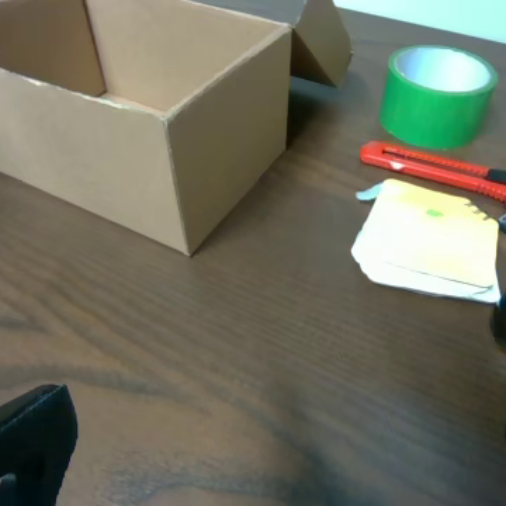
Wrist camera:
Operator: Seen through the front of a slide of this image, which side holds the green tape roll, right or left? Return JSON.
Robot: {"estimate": "right"}
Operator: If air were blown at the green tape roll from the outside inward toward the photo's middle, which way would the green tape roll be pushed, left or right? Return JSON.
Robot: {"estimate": "left"}
